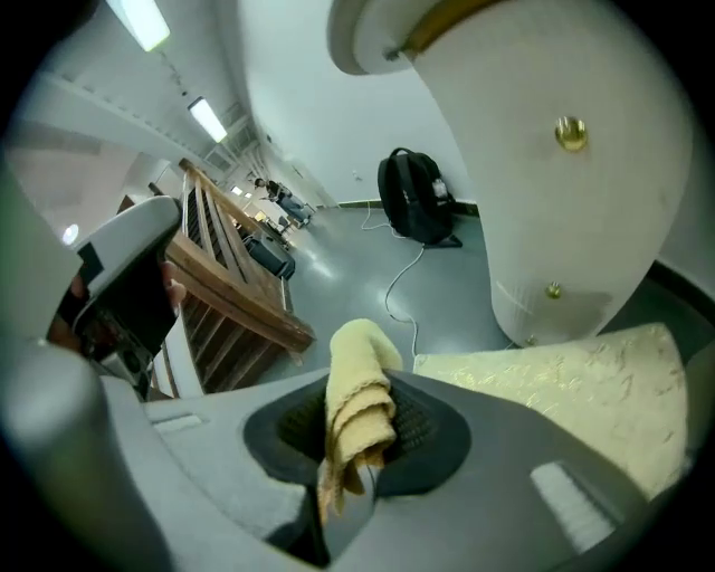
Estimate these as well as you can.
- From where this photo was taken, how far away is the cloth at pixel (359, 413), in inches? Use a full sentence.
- The range from the camera to the cloth at pixel (359, 413) is 2.8 inches.
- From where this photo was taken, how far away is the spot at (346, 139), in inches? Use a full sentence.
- The range from the camera to the spot at (346, 139) is 41.9 inches.
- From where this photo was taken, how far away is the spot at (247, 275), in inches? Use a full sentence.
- The range from the camera to the spot at (247, 275) is 49.7 inches.
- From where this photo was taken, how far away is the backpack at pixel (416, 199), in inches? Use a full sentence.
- The range from the camera to the backpack at pixel (416, 199) is 28.7 inches.
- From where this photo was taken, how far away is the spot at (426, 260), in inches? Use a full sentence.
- The range from the camera to the spot at (426, 260) is 35.2 inches.
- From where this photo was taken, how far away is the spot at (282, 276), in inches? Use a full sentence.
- The range from the camera to the spot at (282, 276) is 80.8 inches.
